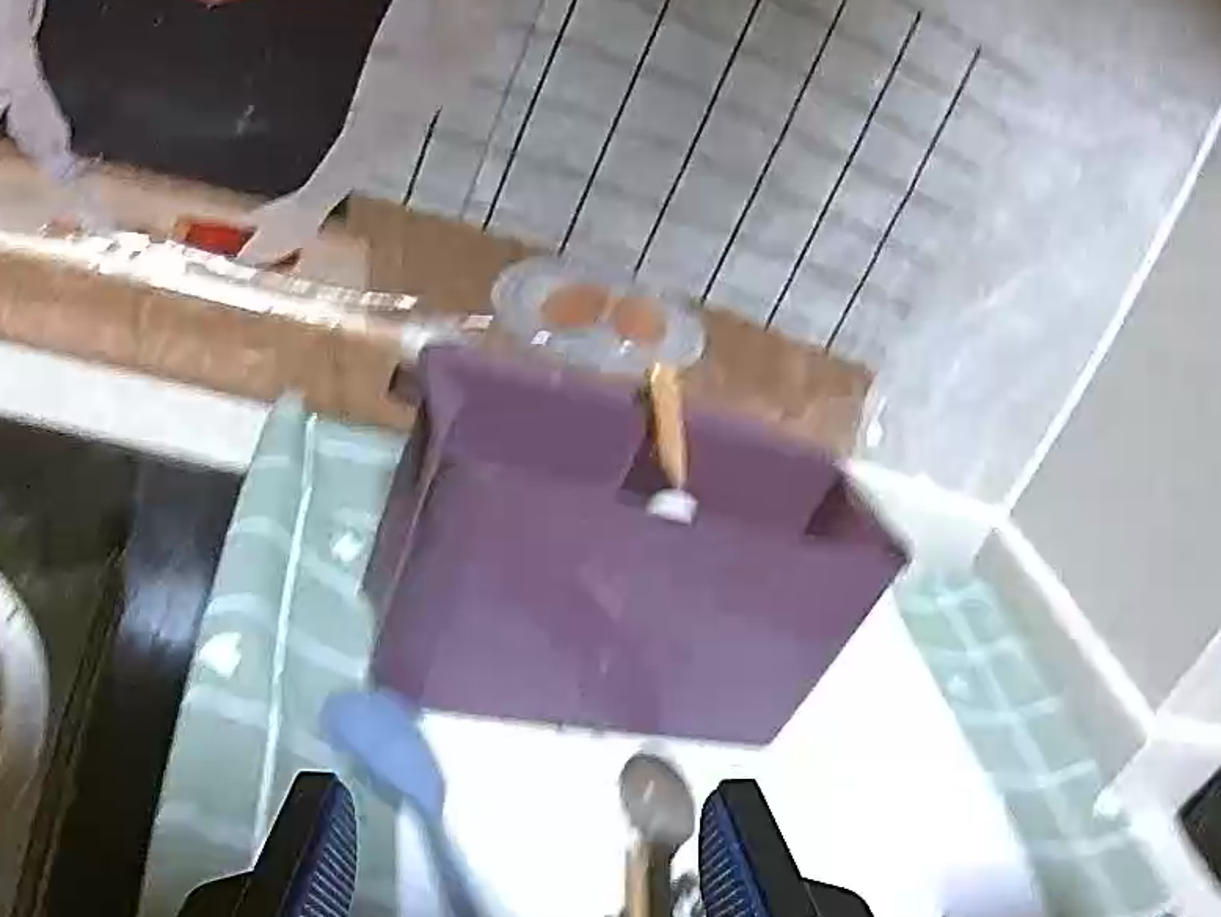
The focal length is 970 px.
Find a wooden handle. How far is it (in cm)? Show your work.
Location: (661, 380)
Edge pixels: (661, 363), (674, 488)
Apparent size = √((674 - 661)² + (488 - 363)²) = 126 px
Actual size ≈ 4.9 cm
Distance from the camera = focal length · actual size / apparent size = 970 · 4.9 / 126 = 37.7 cm
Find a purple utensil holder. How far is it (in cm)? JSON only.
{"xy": [531, 592], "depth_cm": 32.1}
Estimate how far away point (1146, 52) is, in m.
0.42
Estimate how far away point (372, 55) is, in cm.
39.8
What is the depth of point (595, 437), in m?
0.37
